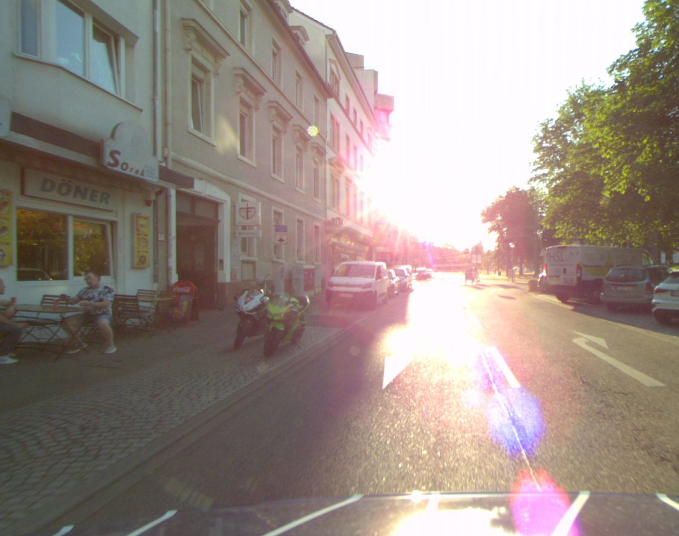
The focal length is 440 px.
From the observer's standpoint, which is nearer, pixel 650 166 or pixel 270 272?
pixel 650 166

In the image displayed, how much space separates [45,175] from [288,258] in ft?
40.1

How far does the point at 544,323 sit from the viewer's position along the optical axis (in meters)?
11.9

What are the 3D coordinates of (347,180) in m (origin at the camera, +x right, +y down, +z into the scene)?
(0.91, -6.25, 32.25)

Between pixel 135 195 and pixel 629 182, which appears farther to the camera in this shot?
pixel 629 182

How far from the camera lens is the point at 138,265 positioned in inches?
446

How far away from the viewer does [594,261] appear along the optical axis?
48.6 ft

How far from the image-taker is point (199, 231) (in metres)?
15.3

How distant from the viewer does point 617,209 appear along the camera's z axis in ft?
53.8

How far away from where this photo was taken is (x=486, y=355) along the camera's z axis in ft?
26.4

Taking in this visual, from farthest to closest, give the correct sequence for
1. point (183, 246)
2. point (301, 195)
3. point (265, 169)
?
point (301, 195)
point (265, 169)
point (183, 246)

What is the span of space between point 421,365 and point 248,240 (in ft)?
31.3

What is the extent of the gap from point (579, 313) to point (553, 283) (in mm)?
2619

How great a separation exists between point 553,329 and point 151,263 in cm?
1004

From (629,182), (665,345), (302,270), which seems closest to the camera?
(665,345)

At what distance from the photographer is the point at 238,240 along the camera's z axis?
15.7 meters

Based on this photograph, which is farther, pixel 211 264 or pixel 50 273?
pixel 211 264

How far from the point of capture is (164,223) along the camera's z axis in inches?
484

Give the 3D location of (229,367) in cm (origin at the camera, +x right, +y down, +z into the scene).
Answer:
(-174, 170, 807)

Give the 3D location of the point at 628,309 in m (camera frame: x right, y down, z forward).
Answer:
(9.02, 1.31, 12.11)

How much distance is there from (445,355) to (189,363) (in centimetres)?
457

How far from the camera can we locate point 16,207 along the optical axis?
8789 millimetres

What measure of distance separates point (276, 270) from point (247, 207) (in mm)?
3259
